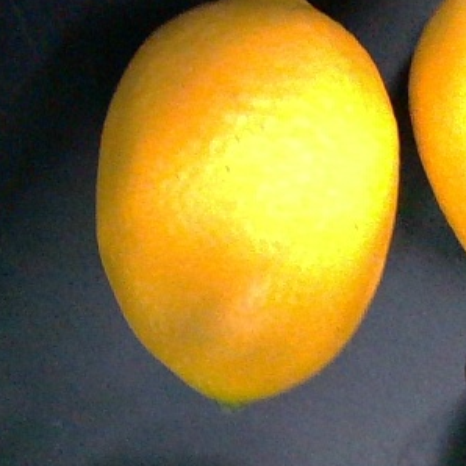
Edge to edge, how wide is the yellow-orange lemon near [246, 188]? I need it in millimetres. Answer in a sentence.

From the image, the width of the yellow-orange lemon near [246, 188] is estimated at 62 mm.

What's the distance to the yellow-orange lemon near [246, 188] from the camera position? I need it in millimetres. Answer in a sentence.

The yellow-orange lemon near [246, 188] sits 103 mm from the camera.

